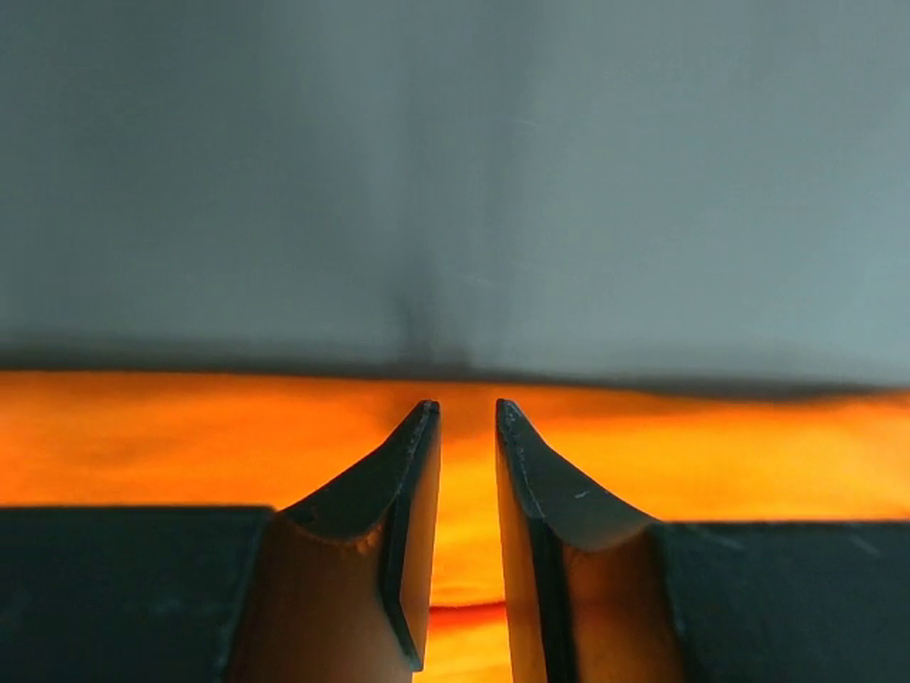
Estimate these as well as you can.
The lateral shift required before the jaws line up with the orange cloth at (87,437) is 93mm left.
